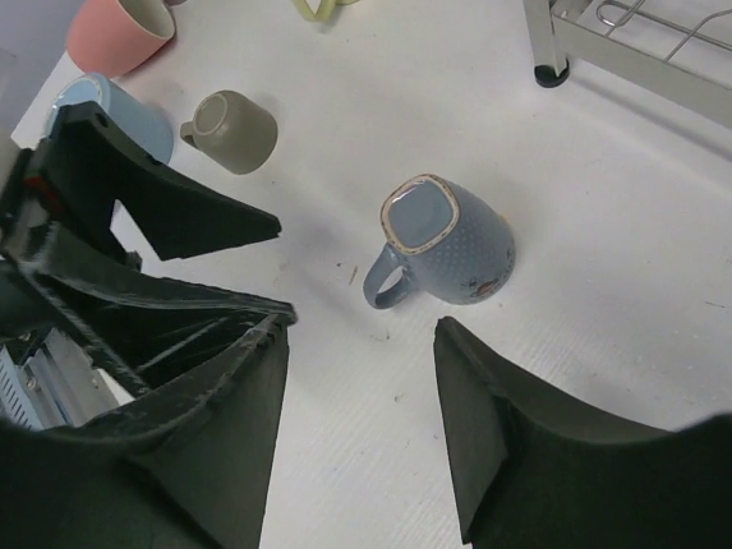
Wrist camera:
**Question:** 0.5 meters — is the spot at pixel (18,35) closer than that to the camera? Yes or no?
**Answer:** no

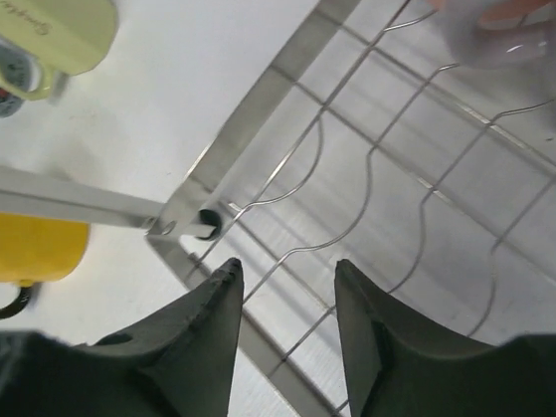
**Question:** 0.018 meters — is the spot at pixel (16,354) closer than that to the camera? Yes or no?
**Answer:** no

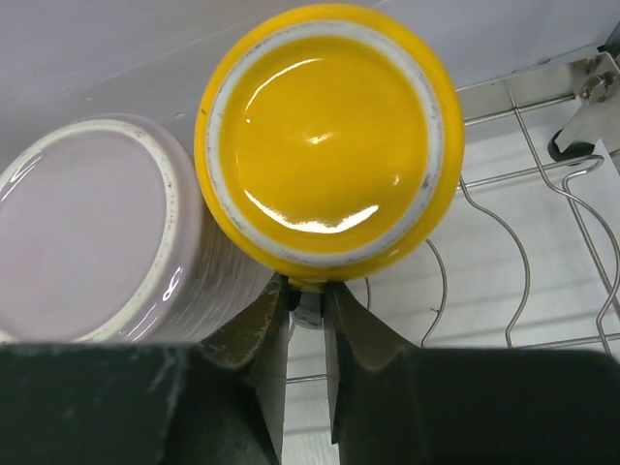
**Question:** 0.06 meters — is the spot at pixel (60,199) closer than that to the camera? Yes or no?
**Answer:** no

